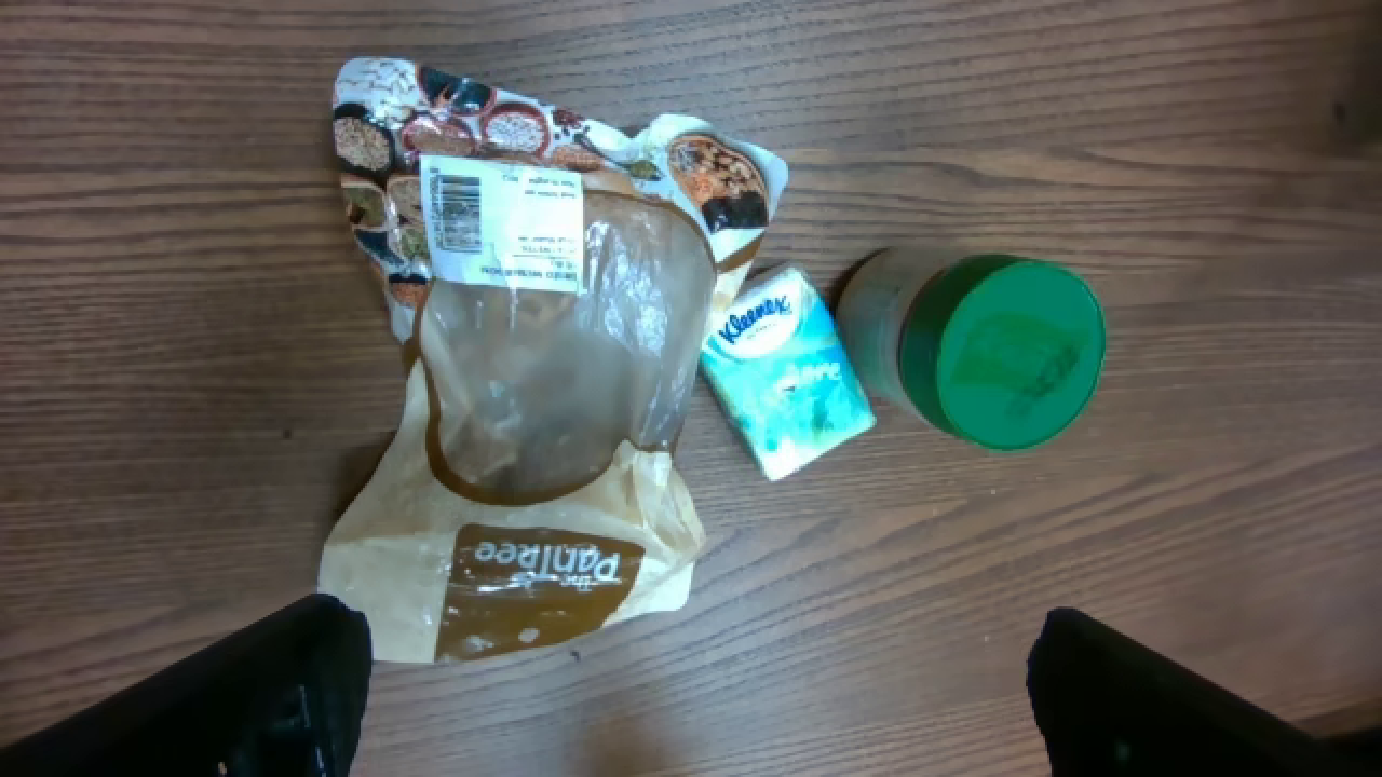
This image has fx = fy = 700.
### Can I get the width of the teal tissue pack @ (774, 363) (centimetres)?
~5.3 centimetres

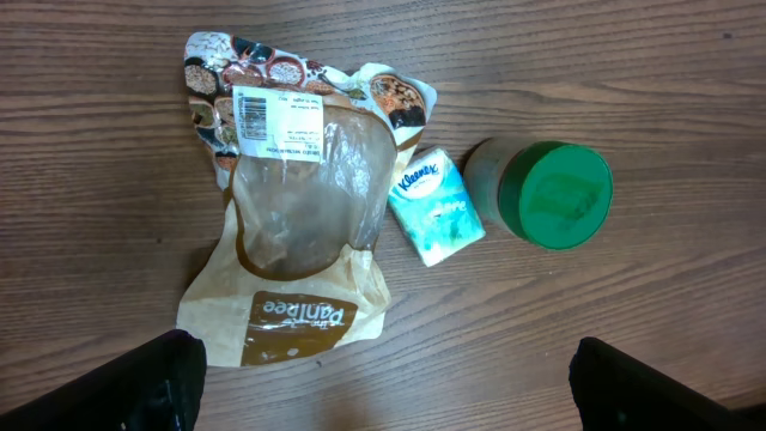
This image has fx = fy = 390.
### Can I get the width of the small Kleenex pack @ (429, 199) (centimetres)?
~5.2 centimetres

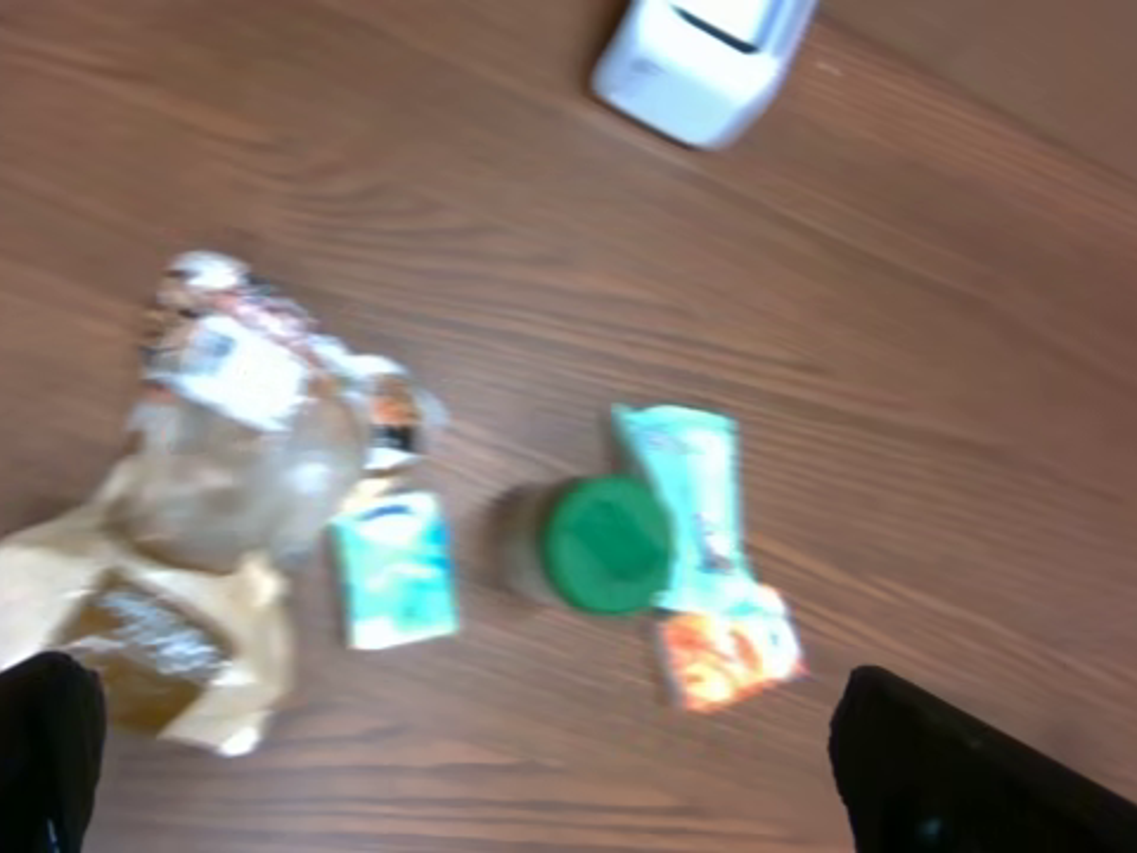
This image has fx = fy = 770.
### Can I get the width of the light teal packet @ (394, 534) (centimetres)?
~5.3 centimetres

